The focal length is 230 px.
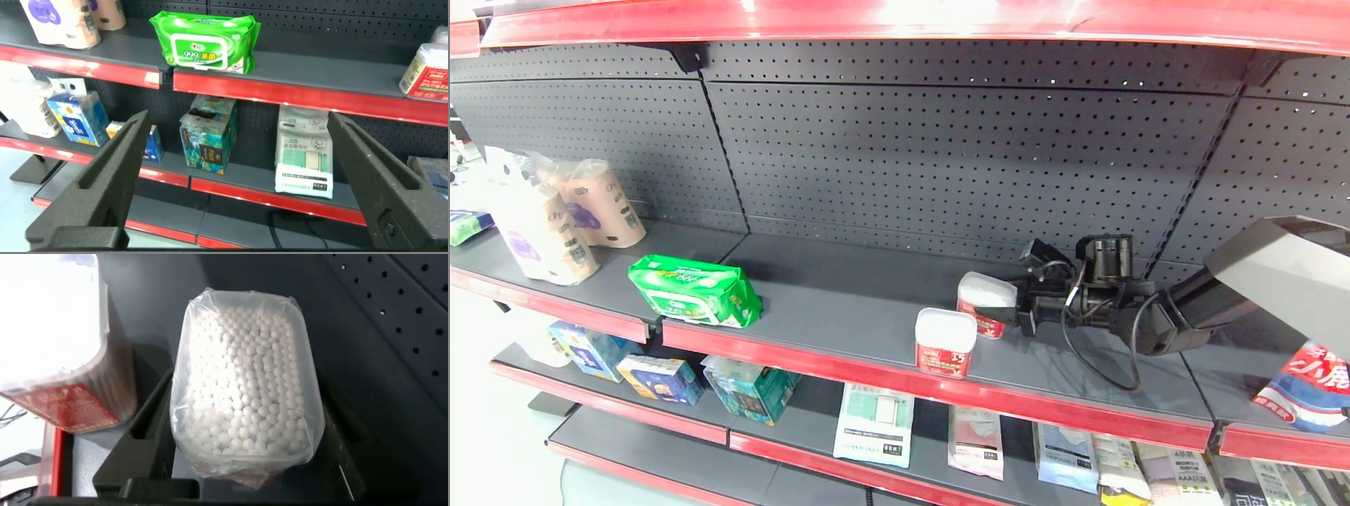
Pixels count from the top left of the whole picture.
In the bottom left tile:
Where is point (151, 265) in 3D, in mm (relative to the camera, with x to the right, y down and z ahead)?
(-81, -130, 265)

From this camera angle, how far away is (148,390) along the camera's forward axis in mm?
187

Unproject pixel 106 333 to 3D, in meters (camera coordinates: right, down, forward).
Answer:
(-0.058, -0.023, 0.118)

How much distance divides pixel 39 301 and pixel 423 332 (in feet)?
0.87

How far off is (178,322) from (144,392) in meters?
0.08

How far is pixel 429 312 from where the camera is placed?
181 millimetres

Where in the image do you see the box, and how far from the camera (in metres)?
(244,387), 0.091 metres

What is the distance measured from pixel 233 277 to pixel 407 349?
7.21 inches

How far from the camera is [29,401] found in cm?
11.4

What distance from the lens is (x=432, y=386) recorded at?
18.3 cm

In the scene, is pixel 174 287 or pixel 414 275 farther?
pixel 174 287

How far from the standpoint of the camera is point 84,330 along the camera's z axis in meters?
0.11

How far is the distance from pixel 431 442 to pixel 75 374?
23.4cm

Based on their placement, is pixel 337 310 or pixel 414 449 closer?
pixel 414 449

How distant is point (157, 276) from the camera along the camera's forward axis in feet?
0.84

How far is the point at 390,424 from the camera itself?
0.583 feet

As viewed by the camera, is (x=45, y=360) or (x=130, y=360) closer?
(x=45, y=360)

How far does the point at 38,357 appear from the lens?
0.10 metres
